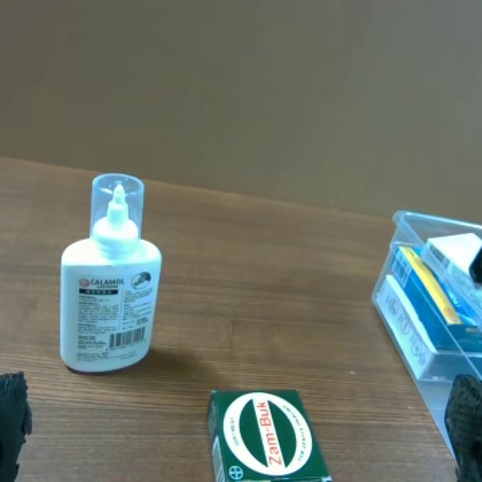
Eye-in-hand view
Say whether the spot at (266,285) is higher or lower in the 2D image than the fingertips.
higher
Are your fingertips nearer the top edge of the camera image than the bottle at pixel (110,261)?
no
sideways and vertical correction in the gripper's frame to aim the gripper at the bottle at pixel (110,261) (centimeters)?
left: 7.8 centimeters, down: 5.4 centimeters
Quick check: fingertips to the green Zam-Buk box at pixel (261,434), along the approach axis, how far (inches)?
4.5 inches
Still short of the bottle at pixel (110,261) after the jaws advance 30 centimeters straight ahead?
no
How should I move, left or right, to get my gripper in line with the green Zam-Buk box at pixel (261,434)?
right
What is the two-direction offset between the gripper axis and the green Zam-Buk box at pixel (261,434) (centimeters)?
right: 1.4 centimeters, down: 14.8 centimeters
